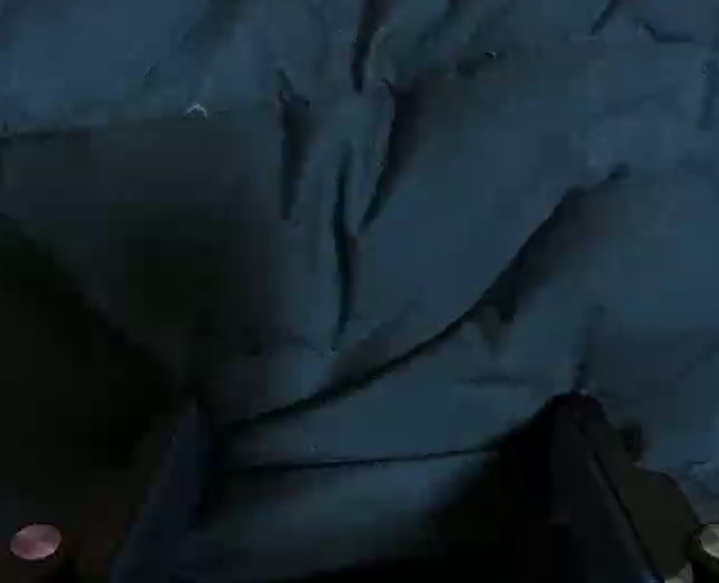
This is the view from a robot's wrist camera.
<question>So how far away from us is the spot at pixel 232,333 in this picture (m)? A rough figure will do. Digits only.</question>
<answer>0.12</answer>
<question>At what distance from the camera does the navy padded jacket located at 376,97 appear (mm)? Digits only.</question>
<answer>134</answer>
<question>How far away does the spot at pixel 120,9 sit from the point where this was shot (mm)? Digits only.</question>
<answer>142</answer>
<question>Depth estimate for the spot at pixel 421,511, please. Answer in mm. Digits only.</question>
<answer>116</answer>
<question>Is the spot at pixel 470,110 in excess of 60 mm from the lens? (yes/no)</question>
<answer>yes</answer>
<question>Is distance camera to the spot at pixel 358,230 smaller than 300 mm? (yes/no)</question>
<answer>yes</answer>
